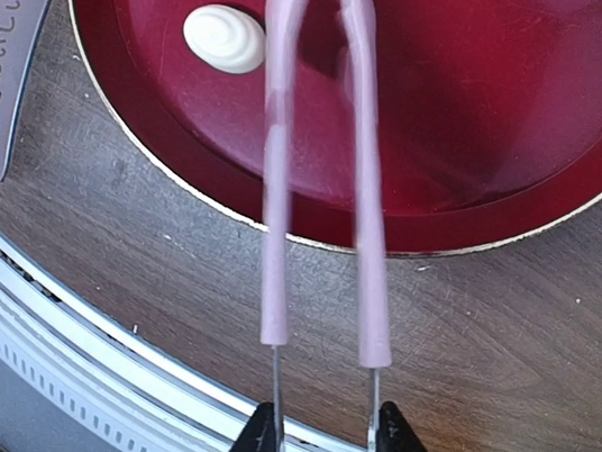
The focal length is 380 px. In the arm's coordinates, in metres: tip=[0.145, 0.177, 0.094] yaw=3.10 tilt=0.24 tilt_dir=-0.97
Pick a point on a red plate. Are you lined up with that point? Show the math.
Red plate: pixel (526, 59)
Where the gripper would land: (353, 289)
Error right in the picture ≈ 0.077 m
Error up in the picture ≈ 0.106 m
Picture right, in the arm's axes = (cos(yaw), sin(yaw)) = (cos(3.10), sin(3.10)) = (-0.999, 0.042)
Picture up, in the arm's axes = (-sin(yaw), cos(yaw)) = (-0.042, -0.999)
Move = error right × picture right + error up × picture up = 0.077 × (-0.999, 0.042) + 0.106 × (-0.042, -0.999) = (-0.081, -0.103) m
Goal = tip + move = (0.145, 0.177) + (-0.081, -0.103) = (0.064, 0.074) m
Distance to move = √((-0.081)² + (-0.103)²) = 0.131 m
Lined up (within 0.02 m)? 0.131 ≥ 0.02, so no
